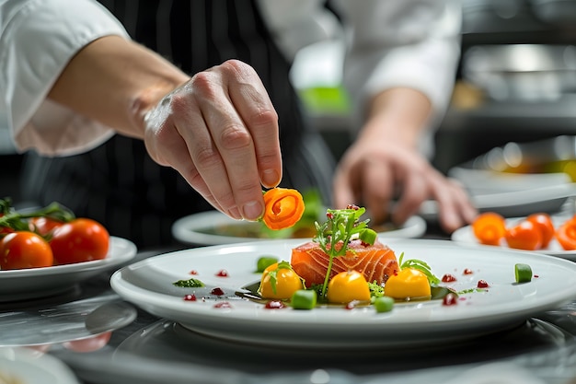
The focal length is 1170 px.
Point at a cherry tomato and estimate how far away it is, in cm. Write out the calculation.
Location: (79, 241)
Endpoints: (51, 247), (109, 236)
Size in pixels = sqrt((109 - 51)^2 + (247 - 236)^2) = 59 px
Physical size ≈ 3.9 cm
Depth = focal length * physical size / size in pixels = 1170 * 3.9 / 59 = 77.3 cm
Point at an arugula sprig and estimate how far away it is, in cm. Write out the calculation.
Location: (341, 234)
Endpoints: (321, 296), (359, 207)
Size in pixels = sqrt((359 - 321)^2 + (296 - 207)^2) = 97 px
Physical size ≈ 6.0 cm
Depth = focal length * physical size / size in pixels = 1170 * 6.0 / 97 = 72.4 cm
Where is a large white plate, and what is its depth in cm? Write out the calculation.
Location: (216, 218)
Endpoints: (172, 229), (424, 229)
Size in pixels = 424 - 172 = 252 px
Physical size ≈ 21.8 cm
Depth = focal length * physical size / size in pixels = 1170 * 21.8 / 252 = 101.2 cm
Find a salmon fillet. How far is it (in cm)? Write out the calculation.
Location: (352, 260)
Endpoints: (290, 262), (397, 261)
Size in pixels = sqrt((397 - 290)^2 + (262 - 261)^2) = 107 px
Physical size ≈ 6.7 cm
Depth = focal length * physical size / size in pixels = 1170 * 6.7 / 107 = 73.3 cm
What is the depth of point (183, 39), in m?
1.183
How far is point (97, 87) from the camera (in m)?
0.832
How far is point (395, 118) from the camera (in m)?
1.241
